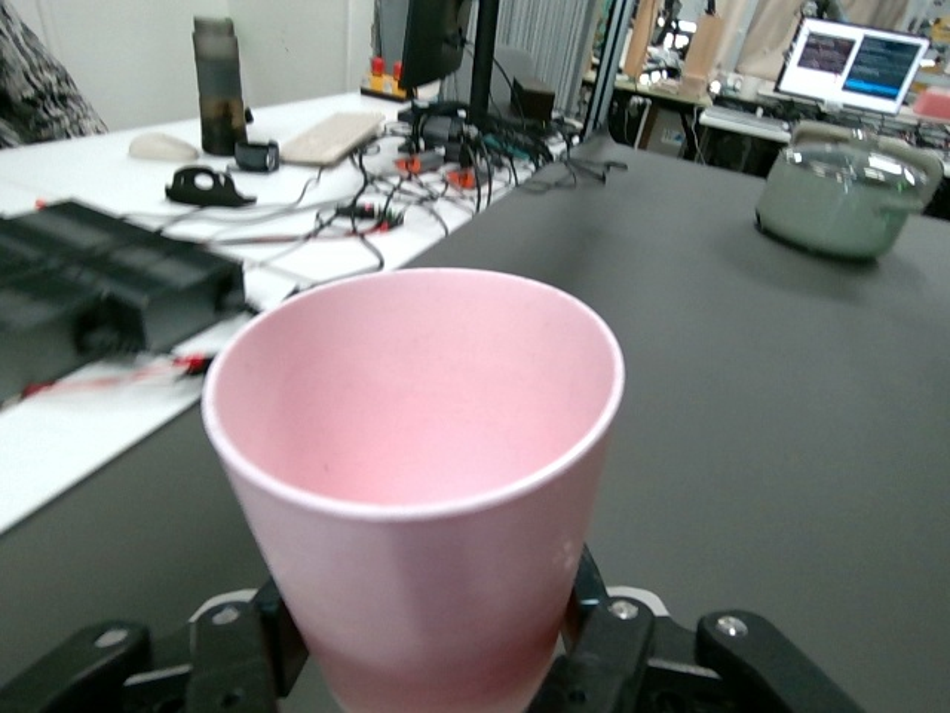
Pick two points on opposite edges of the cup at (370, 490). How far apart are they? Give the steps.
Actual size ~ 5.4 cm
Endpoints: (235, 490), (595, 490)
Size in the image = 595 - 235 = 360 px
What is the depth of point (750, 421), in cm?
55.6
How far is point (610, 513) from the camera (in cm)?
42.8
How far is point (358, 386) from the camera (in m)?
0.13
